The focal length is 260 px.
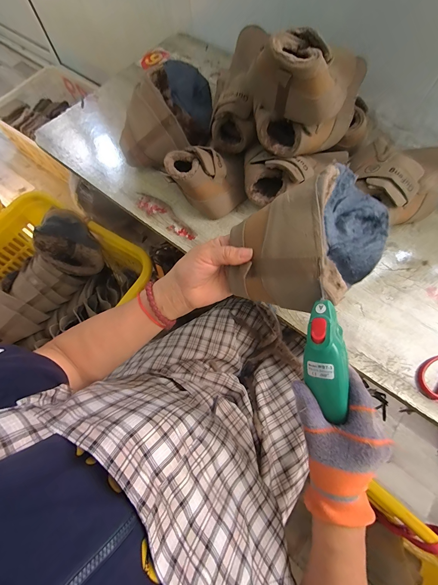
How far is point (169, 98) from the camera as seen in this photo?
2.031 ft

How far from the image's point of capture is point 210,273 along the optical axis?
0.32 meters

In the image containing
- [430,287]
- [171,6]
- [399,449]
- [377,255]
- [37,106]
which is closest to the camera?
[377,255]

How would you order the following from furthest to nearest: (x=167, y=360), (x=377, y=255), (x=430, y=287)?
(x=430, y=287)
(x=167, y=360)
(x=377, y=255)

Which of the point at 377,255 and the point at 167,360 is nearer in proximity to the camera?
the point at 377,255

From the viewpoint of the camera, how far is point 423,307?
0.51 metres

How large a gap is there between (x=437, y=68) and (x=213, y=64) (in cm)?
57.2

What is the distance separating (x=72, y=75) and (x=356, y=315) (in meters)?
1.98

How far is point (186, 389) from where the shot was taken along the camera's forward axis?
426 mm

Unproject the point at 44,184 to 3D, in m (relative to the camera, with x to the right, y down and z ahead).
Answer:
(-0.954, -0.591, 1.450)

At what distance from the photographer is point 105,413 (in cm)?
24.3

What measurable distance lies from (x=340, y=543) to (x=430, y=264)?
1.682 ft

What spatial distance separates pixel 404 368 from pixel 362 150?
0.46 meters

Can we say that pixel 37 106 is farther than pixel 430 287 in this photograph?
Yes

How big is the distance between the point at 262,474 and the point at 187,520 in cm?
21.9

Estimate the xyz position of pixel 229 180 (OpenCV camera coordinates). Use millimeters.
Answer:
(23, -245, 581)

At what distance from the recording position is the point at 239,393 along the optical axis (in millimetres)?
492

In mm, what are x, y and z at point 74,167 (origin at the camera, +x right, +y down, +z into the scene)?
(-360, -310, 658)

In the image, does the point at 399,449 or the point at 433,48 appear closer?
the point at 433,48

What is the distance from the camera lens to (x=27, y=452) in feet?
0.59

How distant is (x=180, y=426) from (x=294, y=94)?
1.683ft

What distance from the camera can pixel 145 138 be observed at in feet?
1.88

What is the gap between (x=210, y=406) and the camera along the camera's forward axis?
427mm
